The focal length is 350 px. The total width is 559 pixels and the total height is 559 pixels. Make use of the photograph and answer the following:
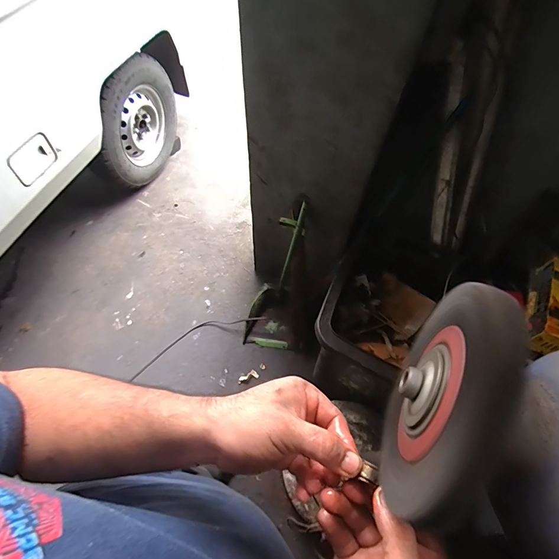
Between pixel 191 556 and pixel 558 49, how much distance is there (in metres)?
0.994

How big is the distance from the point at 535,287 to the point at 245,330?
1138 mm

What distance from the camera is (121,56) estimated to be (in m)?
1.576

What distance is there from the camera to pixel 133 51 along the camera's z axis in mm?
1647

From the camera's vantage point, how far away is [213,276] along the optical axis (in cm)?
182.2

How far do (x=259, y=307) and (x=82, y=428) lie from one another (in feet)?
4.181

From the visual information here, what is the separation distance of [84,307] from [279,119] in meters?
1.411

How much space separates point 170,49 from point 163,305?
142.1cm

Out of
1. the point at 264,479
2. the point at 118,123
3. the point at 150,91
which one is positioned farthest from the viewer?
the point at 150,91

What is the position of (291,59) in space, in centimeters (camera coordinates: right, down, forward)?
(2.8, -50.2, 78.9)

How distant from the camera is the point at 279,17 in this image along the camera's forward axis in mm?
709

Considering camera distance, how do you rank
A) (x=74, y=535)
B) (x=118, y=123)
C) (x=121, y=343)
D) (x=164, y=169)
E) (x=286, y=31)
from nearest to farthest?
(x=74, y=535), (x=286, y=31), (x=121, y=343), (x=118, y=123), (x=164, y=169)

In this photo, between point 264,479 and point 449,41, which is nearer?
point 449,41

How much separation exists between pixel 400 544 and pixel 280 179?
1.019 m

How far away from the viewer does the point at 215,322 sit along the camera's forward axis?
5.348 feet

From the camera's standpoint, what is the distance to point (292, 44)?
0.757 meters

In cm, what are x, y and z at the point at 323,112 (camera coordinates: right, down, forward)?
(10.8, -41.0, 85.0)

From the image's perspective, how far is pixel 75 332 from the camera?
168.5 centimetres

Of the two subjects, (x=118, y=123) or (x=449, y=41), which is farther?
(x=118, y=123)

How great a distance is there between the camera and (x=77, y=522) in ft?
0.694

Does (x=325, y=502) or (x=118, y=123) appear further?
(x=118, y=123)

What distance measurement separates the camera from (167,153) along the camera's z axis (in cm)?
248.5

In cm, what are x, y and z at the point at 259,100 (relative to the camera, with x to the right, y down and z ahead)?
(-5.3, -48.0, 92.5)
